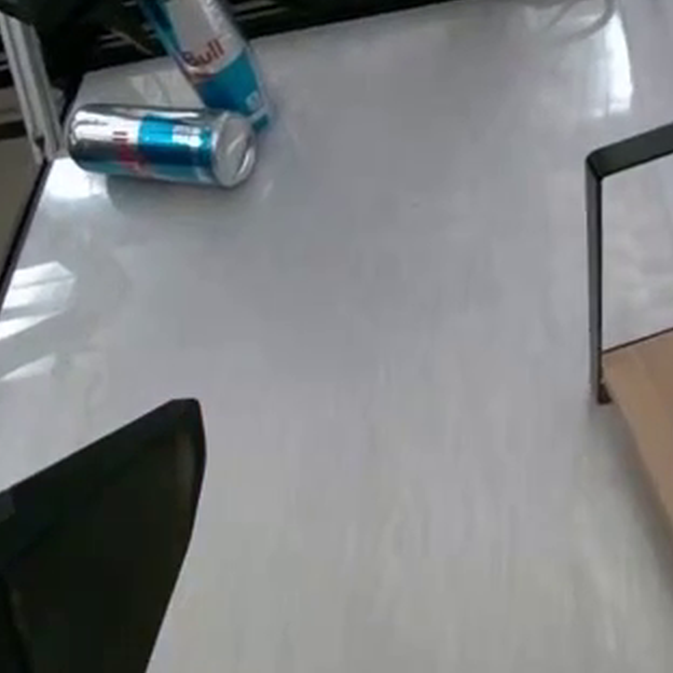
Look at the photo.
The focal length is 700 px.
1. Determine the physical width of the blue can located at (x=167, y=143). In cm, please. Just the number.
4.8
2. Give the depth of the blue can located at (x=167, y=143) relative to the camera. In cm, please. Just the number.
48.1
